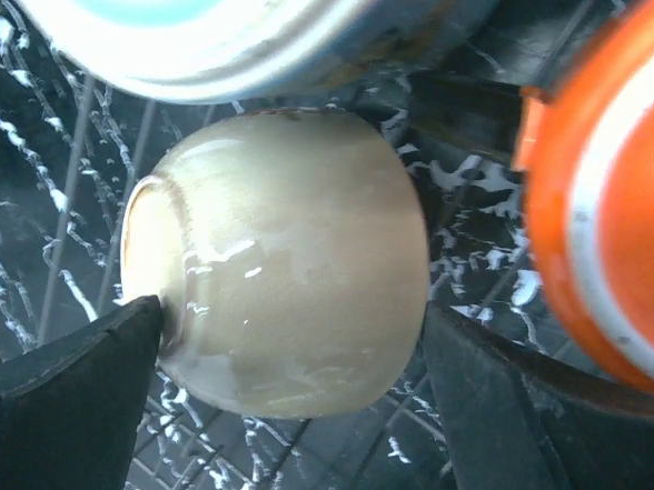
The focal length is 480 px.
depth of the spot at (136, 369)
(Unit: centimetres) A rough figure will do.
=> approx. 12 centimetres
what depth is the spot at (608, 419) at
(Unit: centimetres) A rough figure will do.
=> approx. 6 centimetres
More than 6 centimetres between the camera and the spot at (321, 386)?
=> yep
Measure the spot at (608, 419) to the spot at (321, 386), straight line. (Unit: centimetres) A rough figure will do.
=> approx. 8 centimetres
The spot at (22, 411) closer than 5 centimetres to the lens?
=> nope
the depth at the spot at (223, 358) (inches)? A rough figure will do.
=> approx. 5 inches
